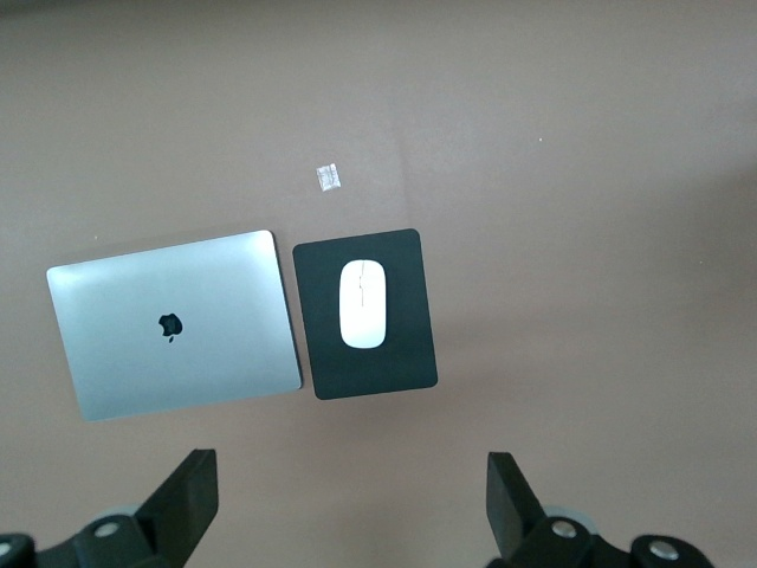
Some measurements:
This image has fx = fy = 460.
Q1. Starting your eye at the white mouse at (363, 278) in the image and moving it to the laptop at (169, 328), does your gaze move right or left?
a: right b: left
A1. b

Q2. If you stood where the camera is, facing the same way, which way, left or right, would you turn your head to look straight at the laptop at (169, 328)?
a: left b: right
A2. a

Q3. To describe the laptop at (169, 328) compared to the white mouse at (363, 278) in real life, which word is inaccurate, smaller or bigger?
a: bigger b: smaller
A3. b

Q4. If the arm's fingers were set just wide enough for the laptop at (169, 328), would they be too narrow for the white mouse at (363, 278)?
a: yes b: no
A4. b

